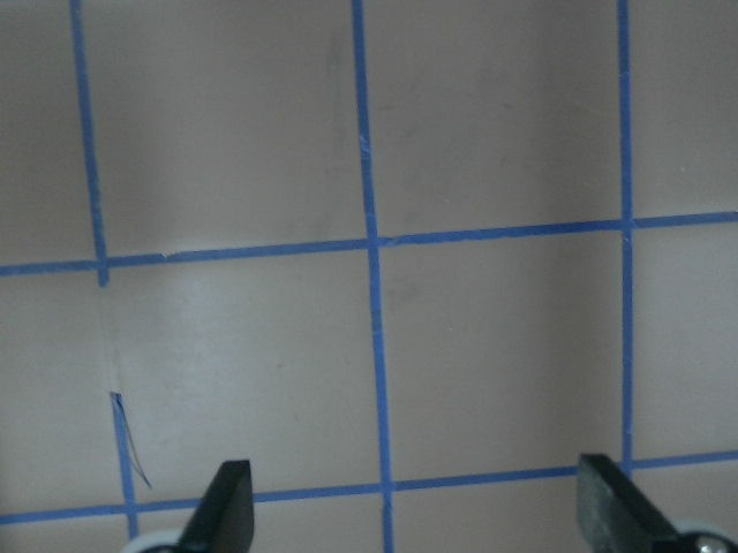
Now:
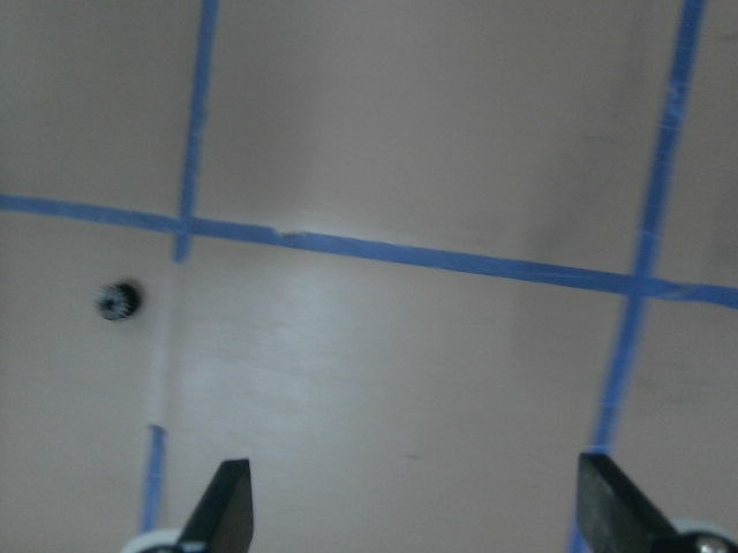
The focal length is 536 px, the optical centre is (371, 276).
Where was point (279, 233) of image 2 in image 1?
[165, 255]
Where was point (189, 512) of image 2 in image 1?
[148, 440]
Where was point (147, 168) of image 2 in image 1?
[68, 233]
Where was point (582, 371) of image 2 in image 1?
[355, 294]
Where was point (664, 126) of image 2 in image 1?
[364, 156]
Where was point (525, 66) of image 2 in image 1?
[285, 135]
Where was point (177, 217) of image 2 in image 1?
[95, 259]
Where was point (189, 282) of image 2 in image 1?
[114, 298]
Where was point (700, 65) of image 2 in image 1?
[374, 122]
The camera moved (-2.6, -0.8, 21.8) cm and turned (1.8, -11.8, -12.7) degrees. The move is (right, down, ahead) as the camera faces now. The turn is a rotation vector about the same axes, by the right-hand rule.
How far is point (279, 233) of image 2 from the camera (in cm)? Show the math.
Match in image 1: (165, 255)
Lens distortion: small
Without the rotation = (165, 255) rotated by (-1.8, 11.8, 12.7) degrees = (291, 242)
Parallax in x = 291 - 279 = 12 px
Pixels from centre = 291 - 371 = -80 px
Depth = (focal length * move right - pixels from centre * move ahead) / parallax = (536 * (-2.6) - (-80) * 21.8) / 12 = (-1393.6 - (-1744)) / 12 = 350.4 / 12 = 29.2 cm
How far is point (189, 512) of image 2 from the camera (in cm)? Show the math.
Match in image 1: (148, 440)
Lens distortion: small
Without the rotation = (148, 440) rotated by (-1.8, 11.8, 12.7) degrees = (237, 409)
Parallax in y = 409 - 512 = -103 px
Pixels from centre = 409 - 276 = 133 px
Depth = (focal length * move down - pixels from centre * move ahead) / parallax = (536 * (-0.8) - 133 * 21.8) / (-103) = (-428.8 - 2899.4) / (-103) = -3328.2 / (-103) = 32.3 cm
